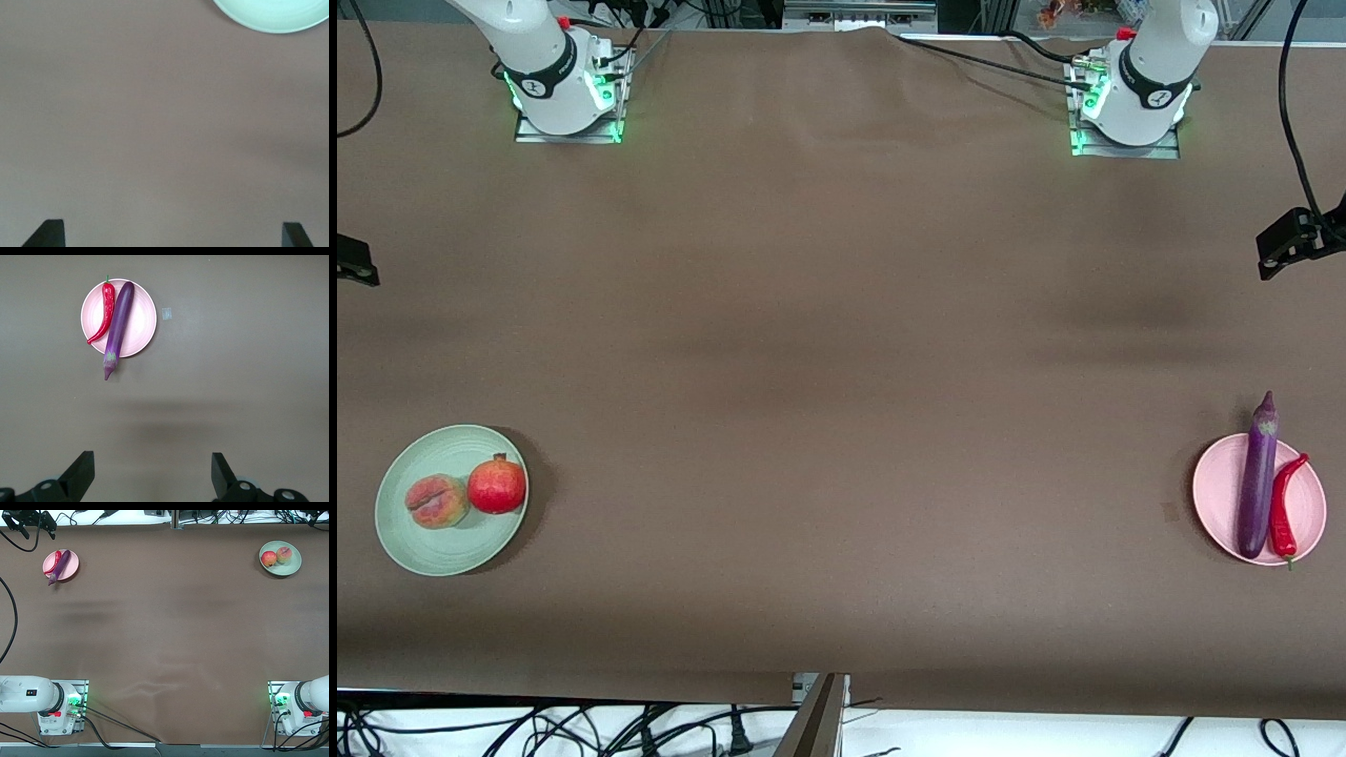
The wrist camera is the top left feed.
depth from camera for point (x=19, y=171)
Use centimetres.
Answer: 64.6
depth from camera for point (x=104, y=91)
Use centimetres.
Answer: 57.3
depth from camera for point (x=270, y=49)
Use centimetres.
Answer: 51.1
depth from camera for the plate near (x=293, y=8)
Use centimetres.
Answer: 48.2
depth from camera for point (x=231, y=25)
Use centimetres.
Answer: 50.8
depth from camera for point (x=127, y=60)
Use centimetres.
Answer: 55.0
